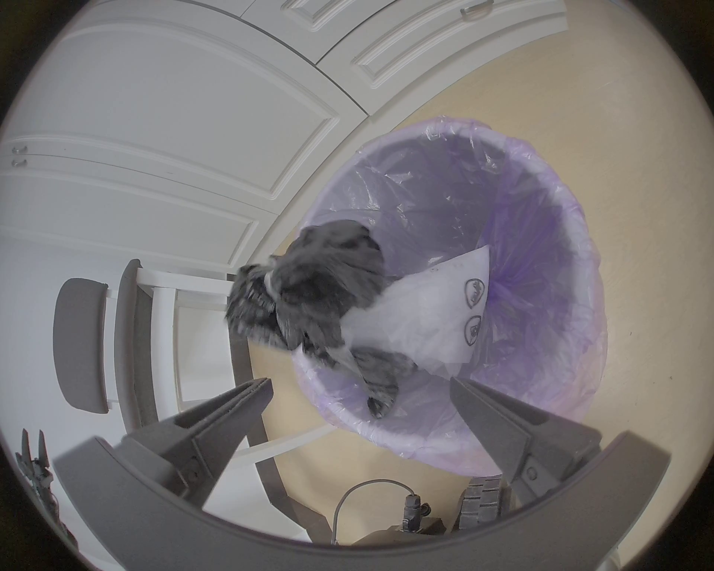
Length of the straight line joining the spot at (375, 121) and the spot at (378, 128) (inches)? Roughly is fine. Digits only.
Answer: 1
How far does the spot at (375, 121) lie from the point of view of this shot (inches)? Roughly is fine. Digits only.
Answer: 16
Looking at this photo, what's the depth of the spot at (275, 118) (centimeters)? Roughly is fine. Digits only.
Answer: 33
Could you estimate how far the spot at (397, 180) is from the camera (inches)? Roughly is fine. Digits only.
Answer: 6
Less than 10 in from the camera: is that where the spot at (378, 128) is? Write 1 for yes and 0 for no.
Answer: 0
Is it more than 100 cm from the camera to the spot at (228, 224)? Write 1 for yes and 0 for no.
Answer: 0
